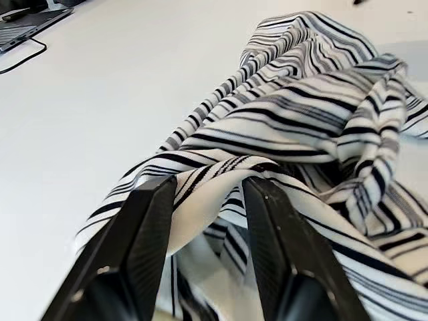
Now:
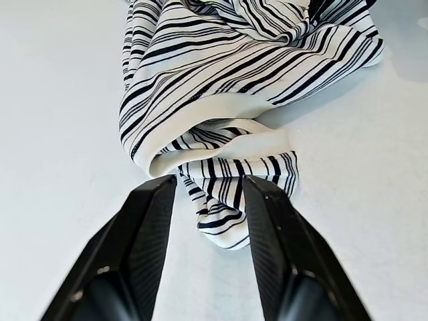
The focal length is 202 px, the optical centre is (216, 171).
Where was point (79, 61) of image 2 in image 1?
[127, 115]
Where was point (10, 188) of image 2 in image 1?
[21, 227]
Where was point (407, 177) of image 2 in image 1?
out of view
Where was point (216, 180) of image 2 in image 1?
moved
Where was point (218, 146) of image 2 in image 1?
moved
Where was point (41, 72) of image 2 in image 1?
[92, 118]
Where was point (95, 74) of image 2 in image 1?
[136, 131]
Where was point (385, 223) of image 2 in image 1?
out of view
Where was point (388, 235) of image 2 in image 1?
out of view
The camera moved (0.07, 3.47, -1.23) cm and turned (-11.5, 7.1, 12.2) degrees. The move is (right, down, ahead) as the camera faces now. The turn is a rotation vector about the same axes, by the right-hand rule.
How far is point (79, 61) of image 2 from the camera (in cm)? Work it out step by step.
In image 1: (127, 115)
Lens distortion: small
With the camera's turn undone = (127, 115) rotated by (11.5, -7.1, -12.2) degrees = (71, 89)
Disparity in y = 89 − 61 = 28 px
Pixels from centre = 89 − 171 = -82 px
Depth = (focal length × move down − pixels from centre × move ahead) ÷ disparity = (202 × 3.47 − (-82) × (-1.23)) ÷ 28 = (700.94 − 100.86) ÷ 28 = 600.08 ÷ 28 = 21.4 cm
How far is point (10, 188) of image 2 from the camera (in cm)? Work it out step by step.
In image 1: (21, 227)
Lens distortion: small
With the camera's turn undone = (21, 227) rotated by (11.5, -7.1, -12.2) degrees = (-6, 235)
Disparity in y = 235 − 188 = 47 px
Pixels from centre = 235 − 171 = 64 px
Depth = (focal length × move down − pixels from centre × move ahead) ÷ disparity = (202 × 3.47 − 64 × (-1.23)) ÷ 47 = (700.94 − (-78.72)) ÷ 47 = 779.66 ÷ 47 = 16.6 cm
